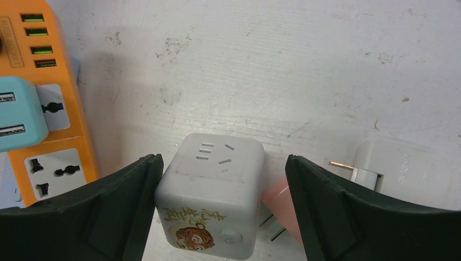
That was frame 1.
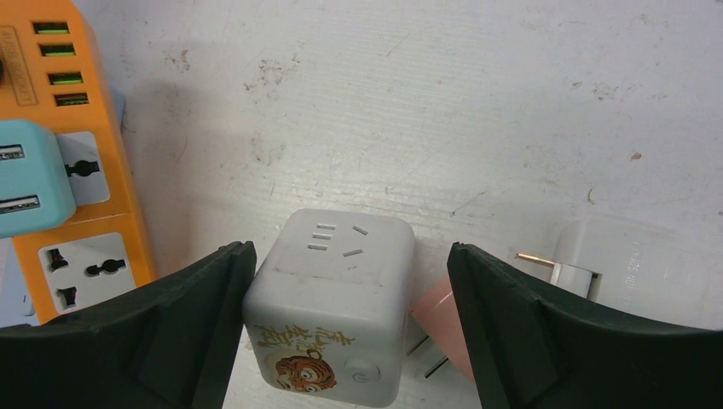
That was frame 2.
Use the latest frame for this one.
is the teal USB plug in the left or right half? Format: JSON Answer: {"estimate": "left"}
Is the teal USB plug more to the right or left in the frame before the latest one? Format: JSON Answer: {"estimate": "left"}
